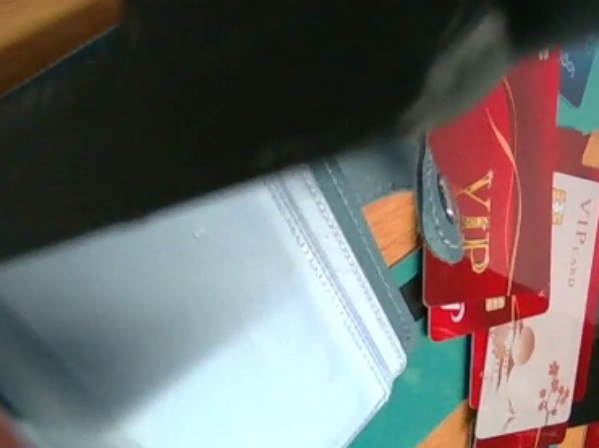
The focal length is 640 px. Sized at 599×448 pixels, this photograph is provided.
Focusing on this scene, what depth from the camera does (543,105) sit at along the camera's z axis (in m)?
0.195

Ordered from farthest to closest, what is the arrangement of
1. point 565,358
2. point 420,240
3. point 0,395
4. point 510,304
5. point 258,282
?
point 565,358 > point 510,304 > point 420,240 > point 258,282 > point 0,395

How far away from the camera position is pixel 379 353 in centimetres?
14.8

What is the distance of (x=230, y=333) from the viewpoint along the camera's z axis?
0.405ft

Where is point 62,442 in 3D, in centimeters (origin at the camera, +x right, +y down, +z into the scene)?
(-4.2, 3.9, 11.0)

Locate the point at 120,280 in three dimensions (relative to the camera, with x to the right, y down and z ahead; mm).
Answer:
(-31, 10, 110)

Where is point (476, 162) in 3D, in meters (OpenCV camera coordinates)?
(0.050, -0.017, 0.178)

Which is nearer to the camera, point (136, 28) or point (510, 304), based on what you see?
point (136, 28)

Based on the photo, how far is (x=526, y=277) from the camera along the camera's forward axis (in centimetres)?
19.6

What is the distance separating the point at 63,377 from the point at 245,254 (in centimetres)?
4.0

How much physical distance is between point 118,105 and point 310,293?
3.97 inches

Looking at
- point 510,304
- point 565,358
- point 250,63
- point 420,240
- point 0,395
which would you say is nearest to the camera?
point 250,63

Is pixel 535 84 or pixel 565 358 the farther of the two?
pixel 565 358

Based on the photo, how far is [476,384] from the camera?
0.615 feet

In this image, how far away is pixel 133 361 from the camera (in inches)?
4.42

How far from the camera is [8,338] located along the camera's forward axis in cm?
10.2

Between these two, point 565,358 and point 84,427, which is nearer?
point 84,427

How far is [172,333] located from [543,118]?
137mm

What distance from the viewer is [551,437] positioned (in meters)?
0.216

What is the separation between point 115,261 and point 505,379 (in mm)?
136

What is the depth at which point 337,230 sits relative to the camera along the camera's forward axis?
0.458ft

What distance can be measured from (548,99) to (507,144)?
0.082 feet
